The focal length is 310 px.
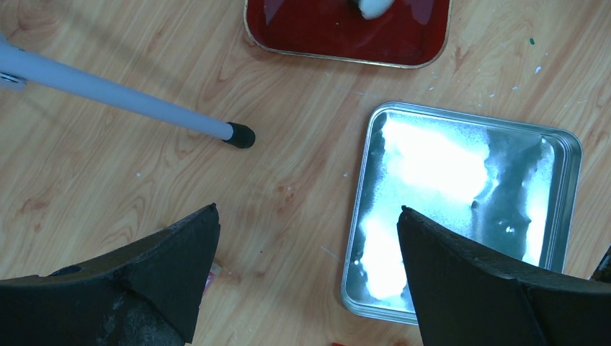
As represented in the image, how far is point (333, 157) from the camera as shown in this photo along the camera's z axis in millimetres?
275

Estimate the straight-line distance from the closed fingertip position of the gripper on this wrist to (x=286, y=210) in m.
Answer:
0.129

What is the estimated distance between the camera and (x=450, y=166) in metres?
0.273

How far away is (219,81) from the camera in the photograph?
0.274 meters

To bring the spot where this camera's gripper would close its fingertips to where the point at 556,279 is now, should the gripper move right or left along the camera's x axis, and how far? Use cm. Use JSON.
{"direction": "right", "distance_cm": 5.7}

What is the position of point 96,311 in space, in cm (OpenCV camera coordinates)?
(-4.4, 2.7, 6.3)

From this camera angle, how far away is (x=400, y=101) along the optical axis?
274mm

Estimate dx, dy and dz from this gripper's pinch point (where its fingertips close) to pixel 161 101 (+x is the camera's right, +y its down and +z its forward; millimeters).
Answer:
(-91, -63, 43)

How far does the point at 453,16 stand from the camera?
273 millimetres

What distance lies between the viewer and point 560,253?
0.268 m

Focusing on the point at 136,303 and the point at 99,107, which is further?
the point at 99,107

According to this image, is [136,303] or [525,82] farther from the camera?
[525,82]

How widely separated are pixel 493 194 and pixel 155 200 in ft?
0.983

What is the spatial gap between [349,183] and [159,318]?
205 millimetres

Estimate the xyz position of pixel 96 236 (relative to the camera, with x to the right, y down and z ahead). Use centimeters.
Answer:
(-19.3, 5.4, 27.6)

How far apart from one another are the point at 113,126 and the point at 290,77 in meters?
0.163

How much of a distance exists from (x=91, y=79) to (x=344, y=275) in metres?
0.226

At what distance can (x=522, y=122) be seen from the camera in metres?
0.273

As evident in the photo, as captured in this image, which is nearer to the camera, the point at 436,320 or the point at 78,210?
the point at 436,320

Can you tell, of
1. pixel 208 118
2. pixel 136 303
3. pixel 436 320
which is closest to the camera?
pixel 136 303

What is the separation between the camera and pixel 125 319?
73 millimetres

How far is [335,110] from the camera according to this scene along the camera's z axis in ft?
0.900

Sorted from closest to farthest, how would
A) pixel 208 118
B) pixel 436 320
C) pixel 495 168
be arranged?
1. pixel 436 320
2. pixel 208 118
3. pixel 495 168

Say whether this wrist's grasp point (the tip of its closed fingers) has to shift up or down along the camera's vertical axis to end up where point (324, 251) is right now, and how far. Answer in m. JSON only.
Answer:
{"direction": "down", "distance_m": 0.049}

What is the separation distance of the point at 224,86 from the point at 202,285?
19.5 centimetres

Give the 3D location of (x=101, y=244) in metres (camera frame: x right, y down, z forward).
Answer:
(-0.188, 0.062, 0.276)

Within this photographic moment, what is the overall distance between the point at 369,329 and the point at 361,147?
0.535 ft
